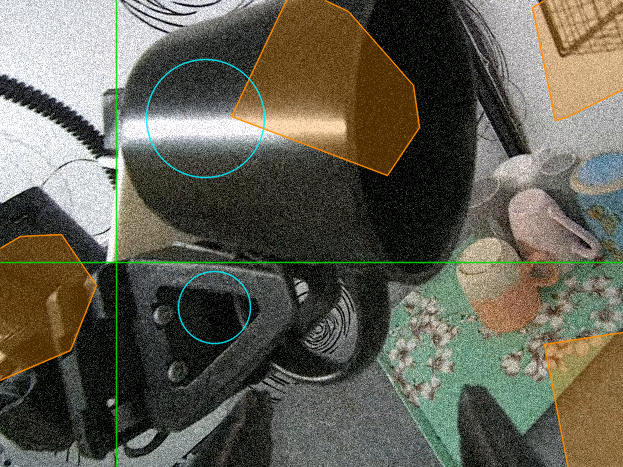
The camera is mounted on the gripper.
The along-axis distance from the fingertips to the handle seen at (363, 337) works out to 2.7 cm.
